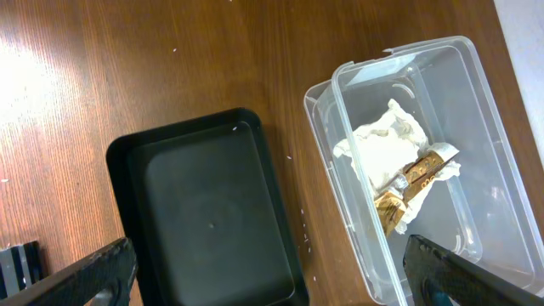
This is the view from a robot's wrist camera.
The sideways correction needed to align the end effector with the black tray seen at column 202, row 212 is 93 mm to the left.
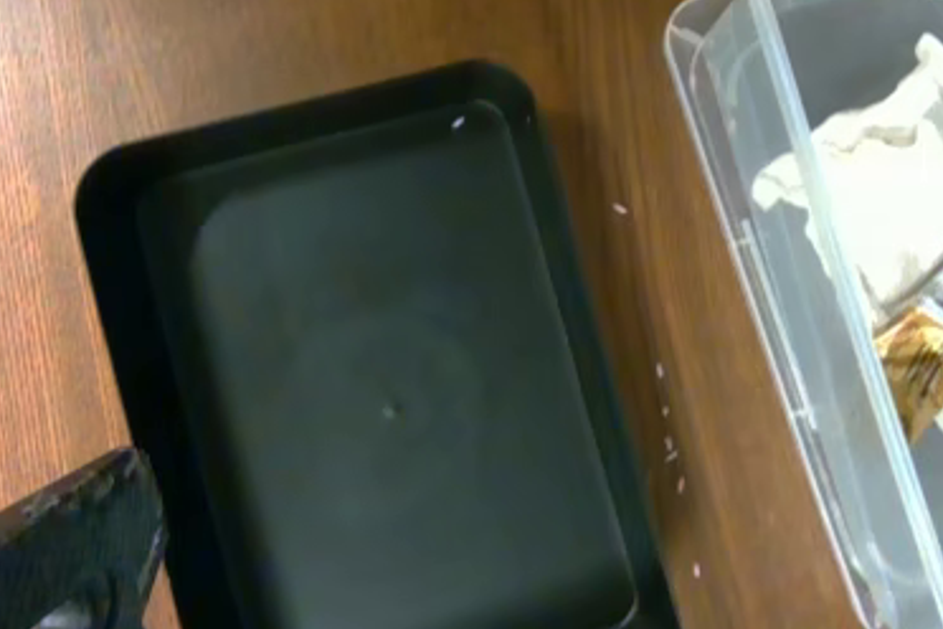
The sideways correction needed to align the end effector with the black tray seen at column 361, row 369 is 93 mm to the left.
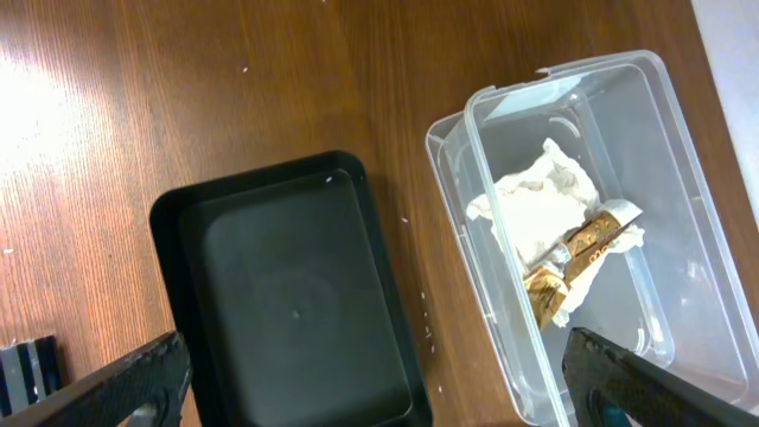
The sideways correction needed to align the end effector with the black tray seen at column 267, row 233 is 108 mm to the left.
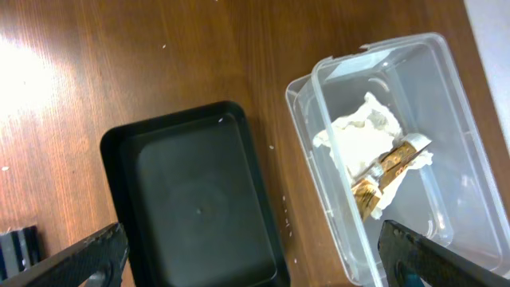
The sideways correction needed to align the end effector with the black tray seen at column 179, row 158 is 108 mm to the left.
